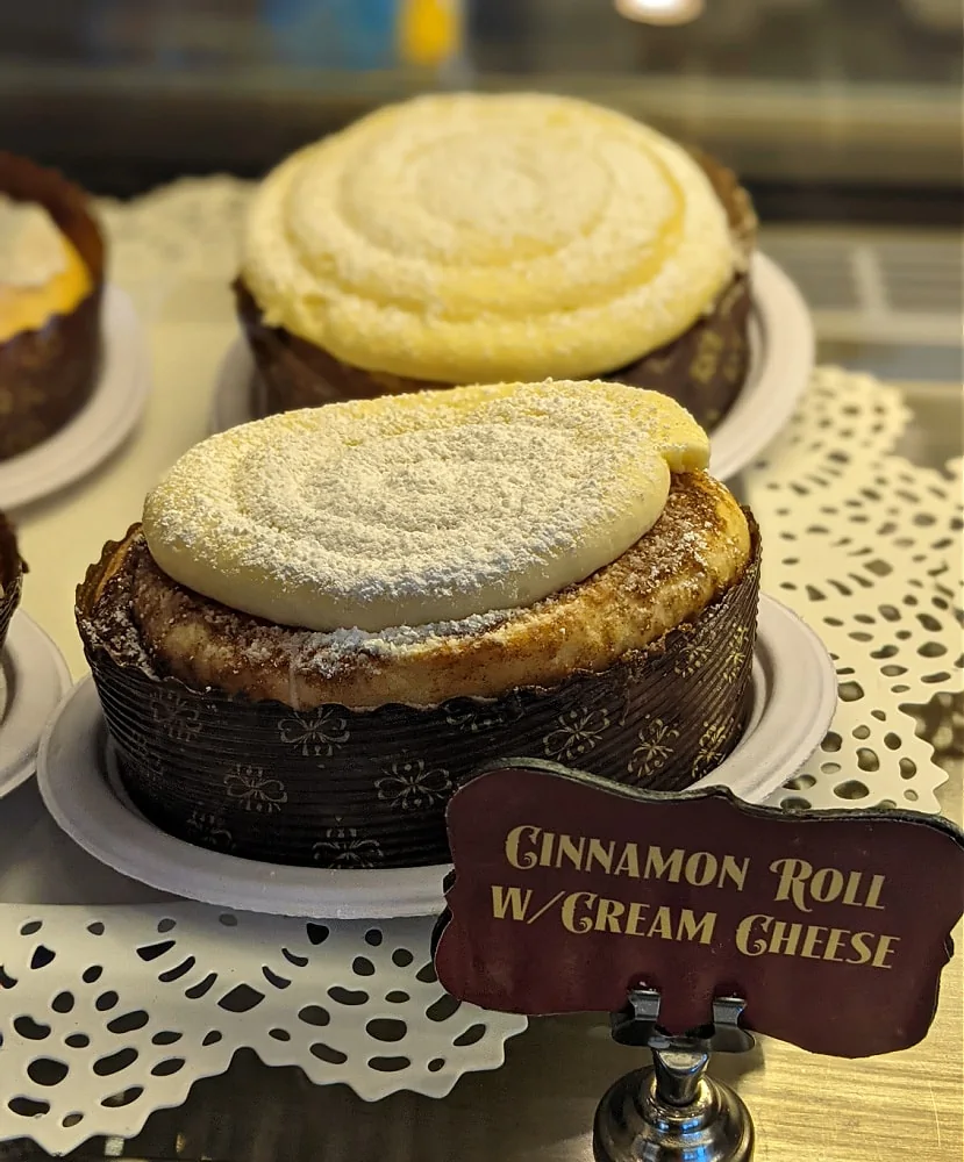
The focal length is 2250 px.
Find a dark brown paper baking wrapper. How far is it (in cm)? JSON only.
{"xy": [413, 747], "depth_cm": 38.6}
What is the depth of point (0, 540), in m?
0.448
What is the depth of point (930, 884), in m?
0.339
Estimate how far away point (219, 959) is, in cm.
39.6
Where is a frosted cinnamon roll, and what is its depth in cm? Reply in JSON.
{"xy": [422, 614], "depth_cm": 38.5}
